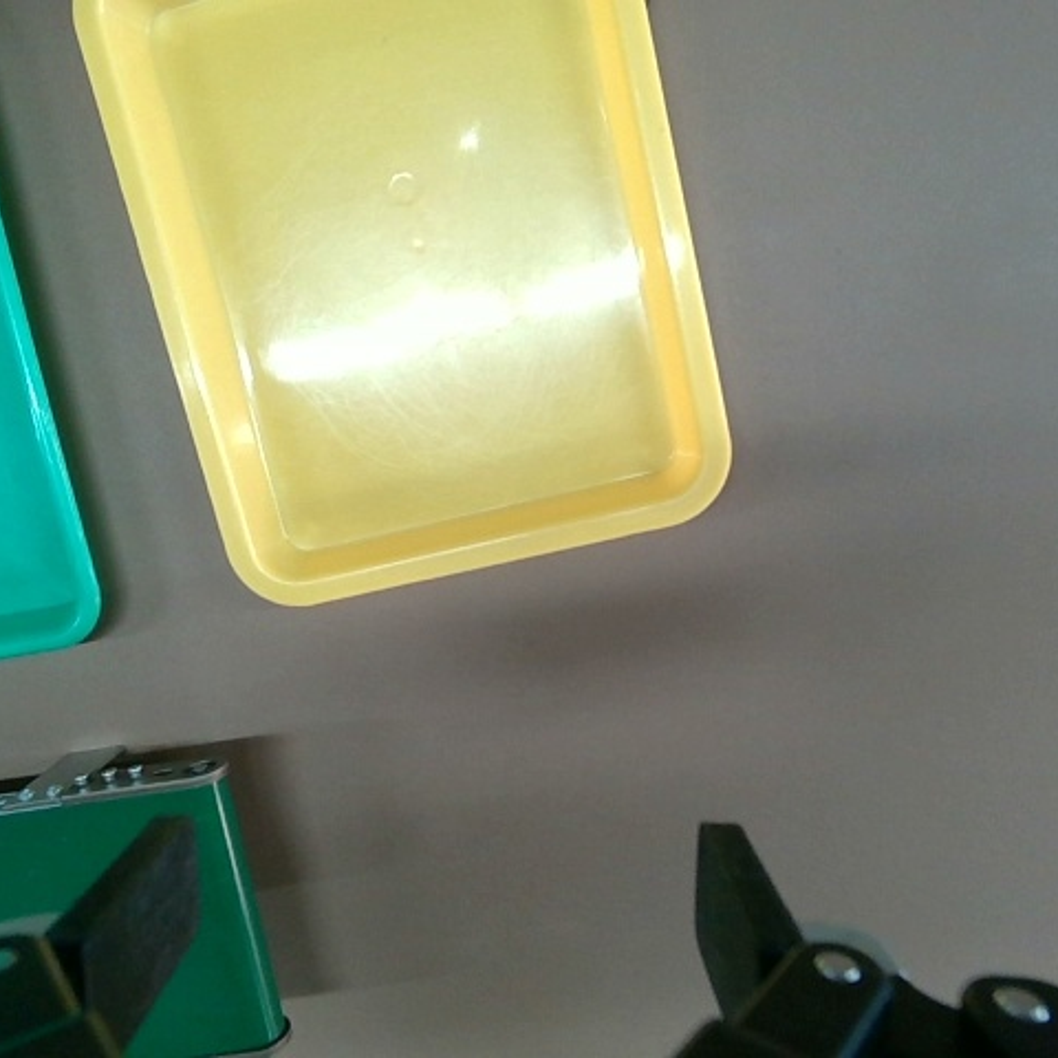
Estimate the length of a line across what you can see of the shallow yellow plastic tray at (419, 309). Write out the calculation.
Physical size ≈ 26.5 cm
Edge pixels: (157, 310), (684, 204)
Apparent size = √((684 − 157)² + (310 − 204)²) = 538 px
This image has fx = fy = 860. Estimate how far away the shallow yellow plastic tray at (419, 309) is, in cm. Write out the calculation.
Depth = focal length × physical size ÷ apparent size = 860 × 26.5 ÷ 538 = 42.4 cm
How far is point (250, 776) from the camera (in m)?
0.496
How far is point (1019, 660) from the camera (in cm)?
46.9
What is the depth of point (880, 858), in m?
0.492
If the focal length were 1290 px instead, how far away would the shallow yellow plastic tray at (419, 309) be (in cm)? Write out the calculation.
Depth = focal length × physical size ÷ apparent size = 1290 × 26.5 ÷ 538 = 63.5 cm
